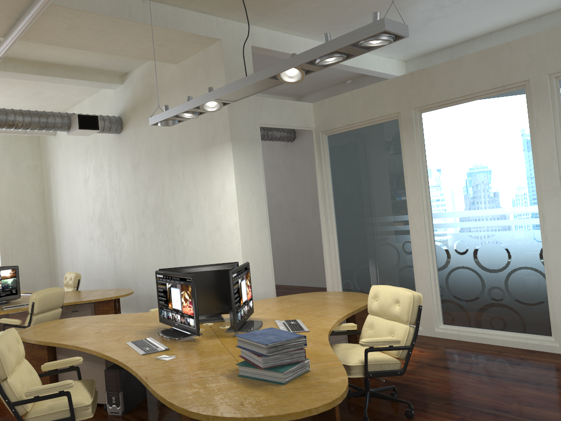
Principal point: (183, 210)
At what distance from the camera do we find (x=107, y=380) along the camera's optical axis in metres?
4.57

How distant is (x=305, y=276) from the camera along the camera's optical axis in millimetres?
11508

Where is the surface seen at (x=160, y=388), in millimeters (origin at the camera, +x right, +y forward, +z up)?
(-140, 2937, -1075)

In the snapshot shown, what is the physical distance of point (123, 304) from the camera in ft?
29.8

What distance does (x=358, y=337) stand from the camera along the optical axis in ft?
16.8

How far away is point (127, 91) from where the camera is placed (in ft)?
28.0

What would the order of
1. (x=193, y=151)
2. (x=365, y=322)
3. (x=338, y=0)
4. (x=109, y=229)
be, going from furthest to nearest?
(x=109, y=229) → (x=193, y=151) → (x=338, y=0) → (x=365, y=322)

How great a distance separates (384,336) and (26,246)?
9334 millimetres

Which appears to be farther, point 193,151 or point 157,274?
point 193,151

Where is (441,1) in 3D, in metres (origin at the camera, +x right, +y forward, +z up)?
(3.54, 6.66, 2.86)

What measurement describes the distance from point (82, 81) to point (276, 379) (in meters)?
6.68

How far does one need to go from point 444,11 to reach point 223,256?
15.6 feet

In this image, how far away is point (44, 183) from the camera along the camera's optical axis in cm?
1198

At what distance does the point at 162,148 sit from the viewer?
305 inches

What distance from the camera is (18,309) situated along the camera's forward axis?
677 centimetres

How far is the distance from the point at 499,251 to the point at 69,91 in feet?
24.3

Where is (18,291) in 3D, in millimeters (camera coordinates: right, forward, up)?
(-2587, 7613, -1275)

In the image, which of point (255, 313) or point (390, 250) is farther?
point (390, 250)

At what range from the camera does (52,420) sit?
11.2 ft

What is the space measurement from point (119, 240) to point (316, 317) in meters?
5.16

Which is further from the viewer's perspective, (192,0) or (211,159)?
(211,159)

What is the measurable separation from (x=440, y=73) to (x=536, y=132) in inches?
51.4

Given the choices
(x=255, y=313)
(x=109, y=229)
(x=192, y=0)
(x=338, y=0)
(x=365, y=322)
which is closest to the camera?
(x=365, y=322)
